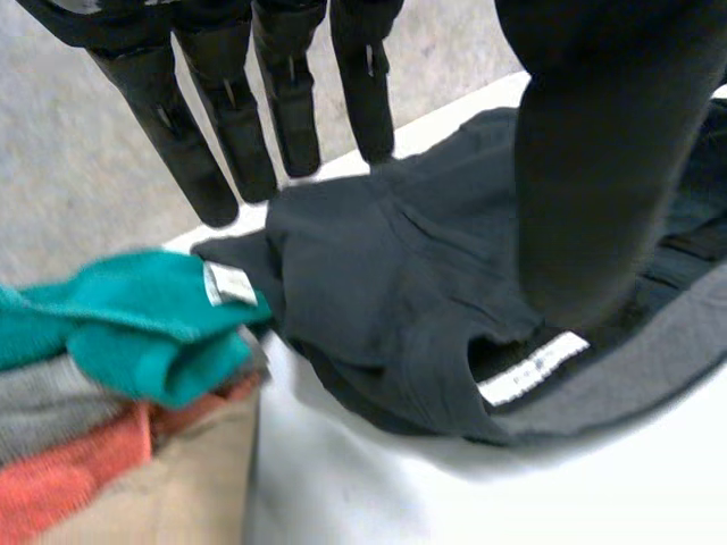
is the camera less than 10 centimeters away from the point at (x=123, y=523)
No.

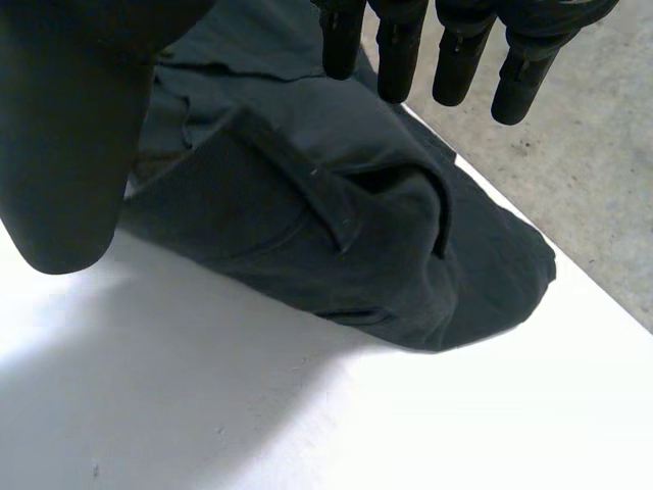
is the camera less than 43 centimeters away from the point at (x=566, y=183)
No.

